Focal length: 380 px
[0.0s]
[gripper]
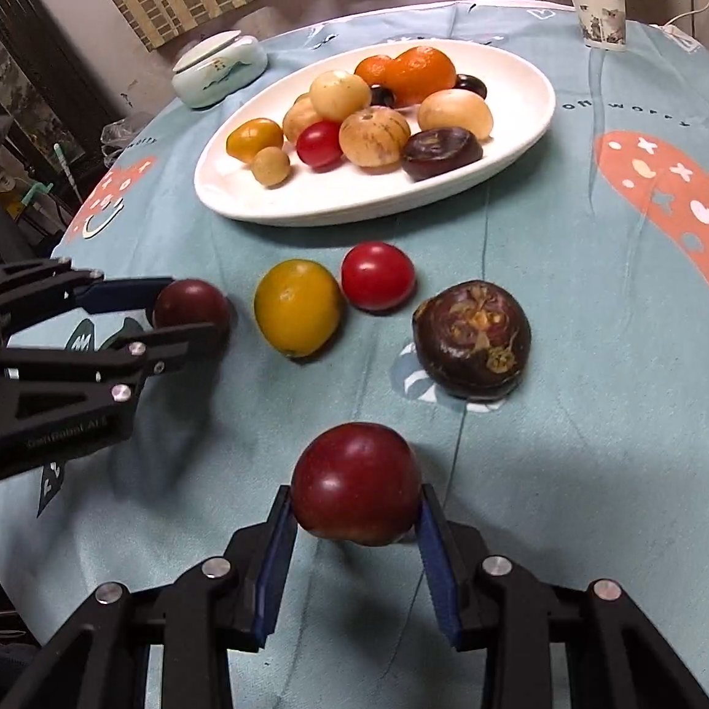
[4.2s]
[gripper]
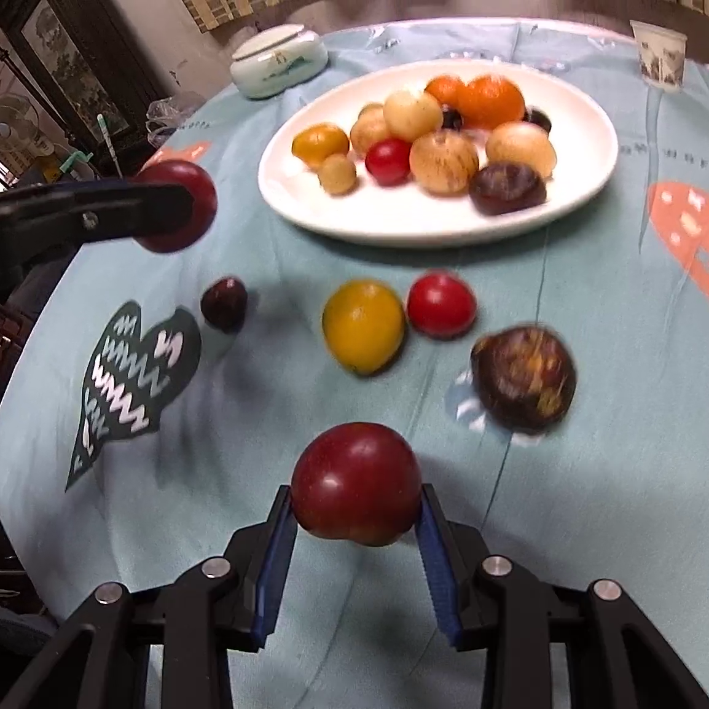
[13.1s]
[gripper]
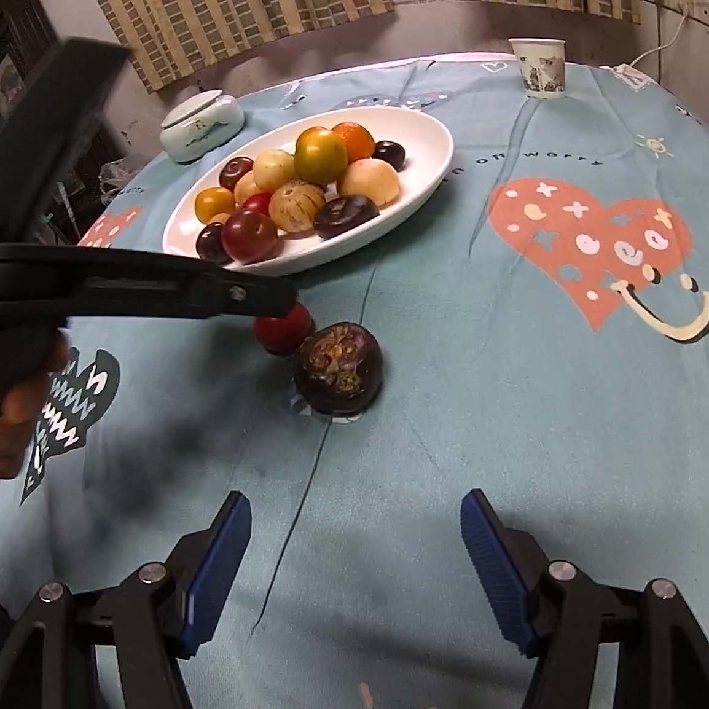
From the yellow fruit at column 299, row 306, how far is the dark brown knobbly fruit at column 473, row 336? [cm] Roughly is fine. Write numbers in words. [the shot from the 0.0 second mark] Seven centimetres.
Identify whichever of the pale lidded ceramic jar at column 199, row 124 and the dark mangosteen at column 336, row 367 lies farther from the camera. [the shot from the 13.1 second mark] The pale lidded ceramic jar.
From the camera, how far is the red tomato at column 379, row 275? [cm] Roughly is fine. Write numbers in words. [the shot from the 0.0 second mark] Fifteen centimetres.
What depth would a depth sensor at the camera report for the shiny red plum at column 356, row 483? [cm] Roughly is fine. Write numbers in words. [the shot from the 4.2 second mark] Ten centimetres.
